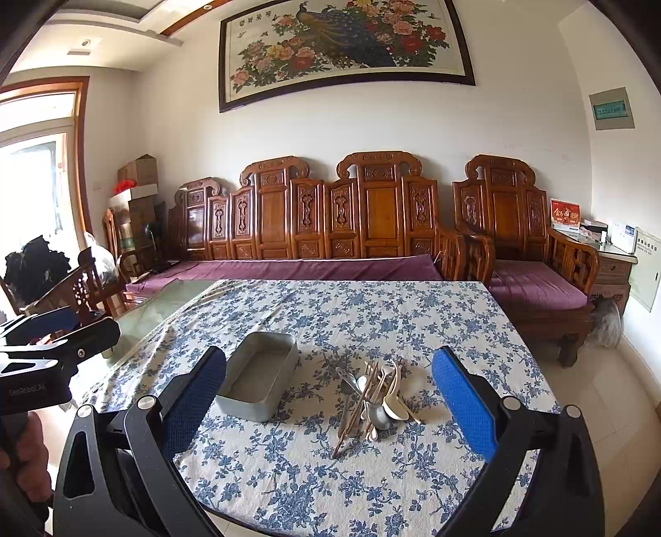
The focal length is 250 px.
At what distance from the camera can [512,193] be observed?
1219 millimetres

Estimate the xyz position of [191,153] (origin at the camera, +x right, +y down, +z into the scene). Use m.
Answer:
(-1.128, -1.028, 1.687)

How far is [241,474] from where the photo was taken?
28.2 cm

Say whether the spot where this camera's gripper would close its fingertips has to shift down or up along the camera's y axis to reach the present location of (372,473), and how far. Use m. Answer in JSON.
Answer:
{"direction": "down", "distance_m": 0.241}

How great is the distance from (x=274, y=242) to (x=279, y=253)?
7.8 cm

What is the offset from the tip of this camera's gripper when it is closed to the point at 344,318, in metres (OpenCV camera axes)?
(0.042, 0.072, 0.566)

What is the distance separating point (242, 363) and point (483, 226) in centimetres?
146.9

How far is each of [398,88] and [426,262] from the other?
1.122 metres

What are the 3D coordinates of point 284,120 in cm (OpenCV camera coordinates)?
(-30.3, -107.4, 146.6)

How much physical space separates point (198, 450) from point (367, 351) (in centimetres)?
40.8

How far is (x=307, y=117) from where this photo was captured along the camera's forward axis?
143.1cm

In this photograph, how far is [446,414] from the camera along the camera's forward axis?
1.177 ft

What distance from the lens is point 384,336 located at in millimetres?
600

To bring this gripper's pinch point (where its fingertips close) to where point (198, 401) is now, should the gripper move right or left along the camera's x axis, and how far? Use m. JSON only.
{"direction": "left", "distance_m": 0.054}

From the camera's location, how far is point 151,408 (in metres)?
0.062

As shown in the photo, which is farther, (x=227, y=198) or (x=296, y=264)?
(x=227, y=198)

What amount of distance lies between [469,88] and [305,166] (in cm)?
123.1

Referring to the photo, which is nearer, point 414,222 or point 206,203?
point 414,222

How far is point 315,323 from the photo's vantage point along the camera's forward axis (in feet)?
2.239

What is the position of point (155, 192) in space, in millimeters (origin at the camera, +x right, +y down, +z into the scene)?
(-1519, -759, 1755)

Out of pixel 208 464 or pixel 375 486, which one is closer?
pixel 375 486

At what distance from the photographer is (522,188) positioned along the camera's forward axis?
3.903 feet

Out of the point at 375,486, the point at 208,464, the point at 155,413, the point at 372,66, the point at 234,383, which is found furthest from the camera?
the point at 372,66

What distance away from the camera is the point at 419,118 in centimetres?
127.6

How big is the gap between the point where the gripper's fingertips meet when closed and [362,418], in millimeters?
324

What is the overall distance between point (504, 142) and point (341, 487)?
1844 millimetres

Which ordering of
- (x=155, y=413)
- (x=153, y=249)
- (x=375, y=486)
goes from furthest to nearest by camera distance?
(x=153, y=249) > (x=375, y=486) > (x=155, y=413)
